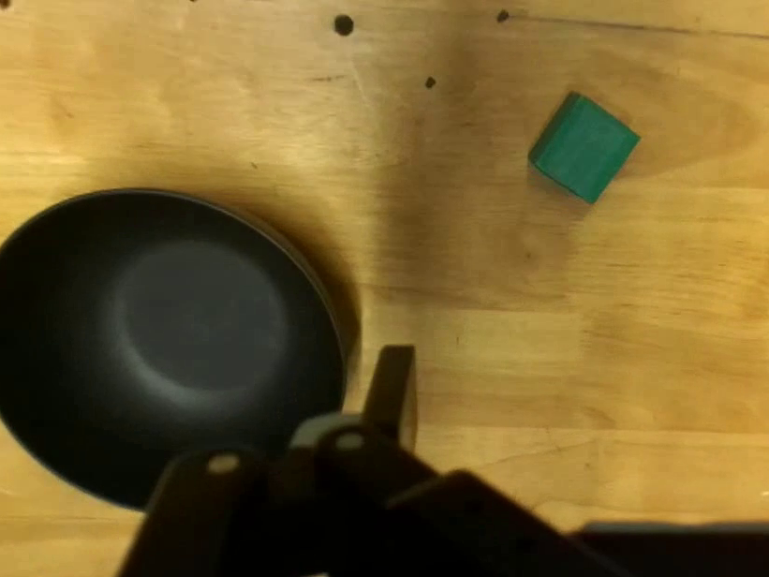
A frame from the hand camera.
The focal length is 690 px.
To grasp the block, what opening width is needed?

0.042 metres

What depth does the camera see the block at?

0.341 metres

